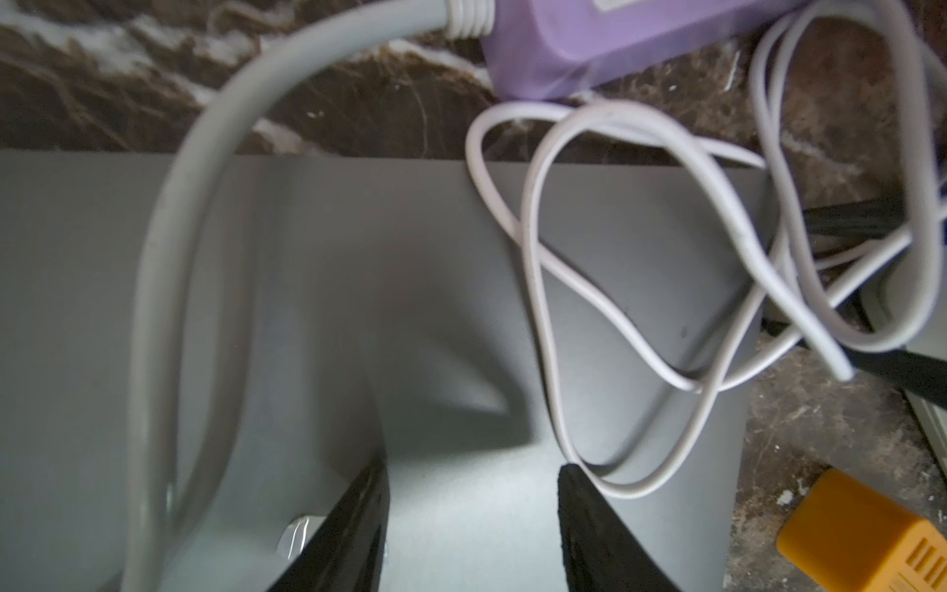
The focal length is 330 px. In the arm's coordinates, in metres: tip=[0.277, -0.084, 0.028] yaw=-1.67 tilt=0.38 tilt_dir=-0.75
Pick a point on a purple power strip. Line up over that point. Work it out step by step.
Purple power strip: pixel (560, 46)
Going straight down, the gripper lands at: (463, 465)
Error right in the image ≈ 0.017 m
Error up in the image ≈ 0.103 m
Image right, in the arm's axes = (cos(yaw), sin(yaw)) = (cos(-1.67), sin(-1.67)) = (-0.099, -0.995)
Image up, in the arm's axes = (-sin(yaw), cos(yaw)) = (0.995, -0.099)
Move = error right · image right + error up · image up = 0.017 · (-0.099, -0.995) + 0.103 · (0.995, -0.099) = (0.101, -0.027) m
Goal = tip + move = (0.277, -0.084) + (0.101, -0.027) = (0.378, -0.111) m
Distance to move = √(0.101² + (-0.027)²) = 0.105 m
Lined up before moving (within 0.02 m)? 0.105 ≥ 0.02, so no
